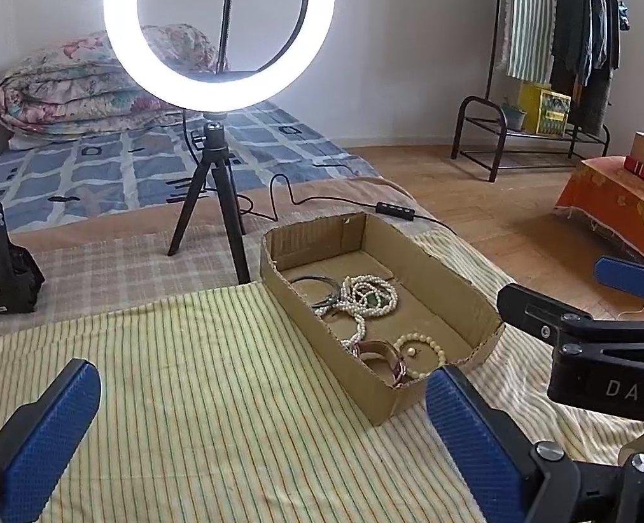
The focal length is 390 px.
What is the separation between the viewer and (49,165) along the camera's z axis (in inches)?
31.71

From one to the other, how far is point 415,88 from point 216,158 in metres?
1.883

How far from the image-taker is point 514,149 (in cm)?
233.2

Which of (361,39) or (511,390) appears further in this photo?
(361,39)

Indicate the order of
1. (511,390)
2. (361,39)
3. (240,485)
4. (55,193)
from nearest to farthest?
(240,485) < (511,390) < (55,193) < (361,39)

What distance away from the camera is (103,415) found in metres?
0.296

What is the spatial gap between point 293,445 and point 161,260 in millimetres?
323

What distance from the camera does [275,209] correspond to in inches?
25.86

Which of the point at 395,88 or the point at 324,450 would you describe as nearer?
the point at 324,450

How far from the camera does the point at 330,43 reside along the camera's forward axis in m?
1.669

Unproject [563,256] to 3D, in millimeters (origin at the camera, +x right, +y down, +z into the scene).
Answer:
(943, -13, 1311)

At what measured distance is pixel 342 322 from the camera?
438 mm

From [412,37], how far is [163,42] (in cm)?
139.3

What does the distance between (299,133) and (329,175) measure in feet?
1.165

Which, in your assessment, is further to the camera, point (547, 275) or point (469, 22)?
point (469, 22)

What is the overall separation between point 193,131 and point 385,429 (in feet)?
3.274

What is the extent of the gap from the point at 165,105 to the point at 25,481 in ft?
4.043

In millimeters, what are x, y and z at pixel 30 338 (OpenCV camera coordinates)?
(-321, 90, 345)

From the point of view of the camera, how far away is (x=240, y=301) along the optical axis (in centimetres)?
45.2

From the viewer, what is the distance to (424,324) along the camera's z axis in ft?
1.446

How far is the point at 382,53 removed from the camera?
5.910 ft

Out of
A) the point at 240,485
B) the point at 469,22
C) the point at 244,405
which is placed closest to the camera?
the point at 240,485

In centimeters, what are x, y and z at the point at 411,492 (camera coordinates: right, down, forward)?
(8.1, 18.8, 27.8)
